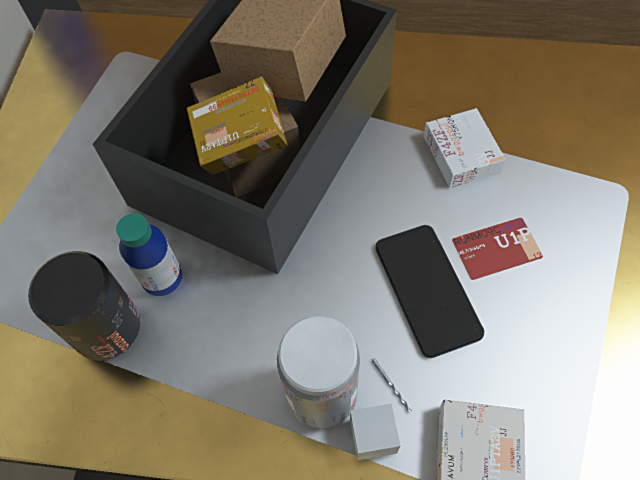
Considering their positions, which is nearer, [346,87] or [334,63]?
[346,87]

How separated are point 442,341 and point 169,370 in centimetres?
27.9

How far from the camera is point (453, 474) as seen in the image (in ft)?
1.89

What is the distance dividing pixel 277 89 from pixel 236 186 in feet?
0.40

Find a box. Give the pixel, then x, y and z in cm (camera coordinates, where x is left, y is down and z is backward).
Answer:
[236, 126], at (8.3, -11.3, -64.4)

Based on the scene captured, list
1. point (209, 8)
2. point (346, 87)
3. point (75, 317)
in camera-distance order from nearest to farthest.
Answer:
point (75, 317) < point (346, 87) < point (209, 8)

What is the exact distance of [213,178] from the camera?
76.3cm

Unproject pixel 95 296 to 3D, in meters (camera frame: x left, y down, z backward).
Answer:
(0.201, 0.051, -0.579)

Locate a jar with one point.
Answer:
(319, 371)

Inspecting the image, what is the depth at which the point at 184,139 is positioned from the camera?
791mm

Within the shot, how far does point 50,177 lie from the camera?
774mm

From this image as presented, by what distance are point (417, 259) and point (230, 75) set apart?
281 mm

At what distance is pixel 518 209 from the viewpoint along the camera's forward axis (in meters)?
0.73

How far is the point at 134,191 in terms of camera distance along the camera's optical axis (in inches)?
27.63

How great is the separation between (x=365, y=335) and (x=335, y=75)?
0.35 m

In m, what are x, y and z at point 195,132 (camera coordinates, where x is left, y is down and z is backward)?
(0.126, -0.109, -0.656)

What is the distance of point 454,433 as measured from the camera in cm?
59.4

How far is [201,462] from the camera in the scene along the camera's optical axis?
61.7cm

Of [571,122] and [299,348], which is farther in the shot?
[571,122]
